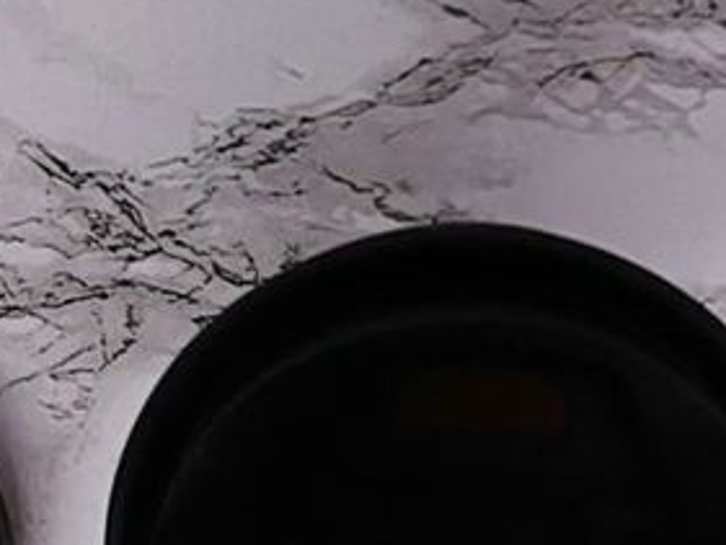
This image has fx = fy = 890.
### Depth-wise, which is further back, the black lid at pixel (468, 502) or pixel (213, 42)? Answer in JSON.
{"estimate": "pixel (213, 42)"}

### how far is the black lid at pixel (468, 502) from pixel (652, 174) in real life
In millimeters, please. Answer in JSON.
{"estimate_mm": 135}

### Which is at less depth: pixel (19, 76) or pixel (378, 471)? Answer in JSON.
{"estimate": "pixel (378, 471)"}

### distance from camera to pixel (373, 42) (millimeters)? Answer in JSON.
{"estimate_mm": 211}

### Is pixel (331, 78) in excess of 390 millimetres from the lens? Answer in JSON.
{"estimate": false}

